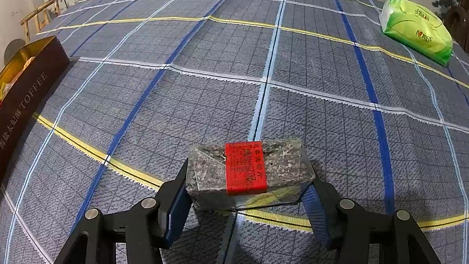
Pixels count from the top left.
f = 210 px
how far and which way, in camera directions (left/right, up/down, forward/back), is the blue-grey checked cloth at (313, 98) from the red label at (246, 171)?
56 millimetres right, 38 millimetres up and 74 millimetres forward.
I'm curious, is the red label wider than 7.4 millimetres?
Yes.
